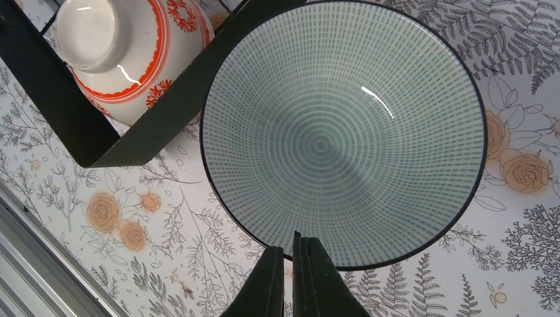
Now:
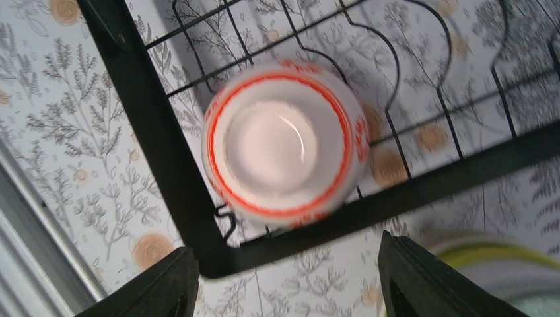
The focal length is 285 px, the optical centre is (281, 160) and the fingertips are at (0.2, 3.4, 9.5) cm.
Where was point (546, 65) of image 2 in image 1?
out of view
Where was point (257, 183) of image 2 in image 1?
[85, 61]
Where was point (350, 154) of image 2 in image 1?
[163, 18]
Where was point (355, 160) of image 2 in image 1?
[173, 26]
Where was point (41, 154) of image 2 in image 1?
[6, 159]
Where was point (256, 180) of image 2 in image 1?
[84, 60]
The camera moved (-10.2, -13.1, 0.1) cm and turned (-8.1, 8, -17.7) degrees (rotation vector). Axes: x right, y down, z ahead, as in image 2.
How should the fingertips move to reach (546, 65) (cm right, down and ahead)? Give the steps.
Same point in image 1: out of view, so can't triangulate
Estimated depth ≈ 19.7 cm
Right of the camera ≈ 18.6 cm
Down from the camera ≈ -6.7 cm
Offset = (right, down, depth) − fingertips = (18.6, -6.7, 19.7) − (0.2, 3.4, 9.5) = (18.4, -10.1, 10.2) cm
Is that point where the fingertips would close? no
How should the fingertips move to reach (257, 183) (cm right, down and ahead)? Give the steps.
Same point in image 1: (85, 61)
Lens distortion: small
With the camera's turn undone = (85, 61) rotated by (8.1, -8, 17.7) degrees = (56, -76)
Shift in y = -76 − 183 = -259 px
Pixels from centre = -76 − 160 = -236 px
Depth = (focal length × move down − pixels from centre × move ahead) / shift = (285 × (-13.1) − (-236) × 0.1) / (-259) = (-3733.5 − (-23.6)) / (-259) = -3709.9 / (-259) = 14.3 cm
Right of the camera = (x − centre x) × depth / focal length = (257 − 281) × 14.3 / 285 = -1.2 cm
Down from the camera = (y − centre y) × depth / focal length = (183 − 160) × 14.3 / 285 = 1.2 cm
Offset = (right, down, depth) − fingertips = (-1.2, 1.2, 14.3) − (0.2, 3.4, 9.5) = (-1.4, -2.2, 4.8) cm
Is that point where the fingertips would close? no
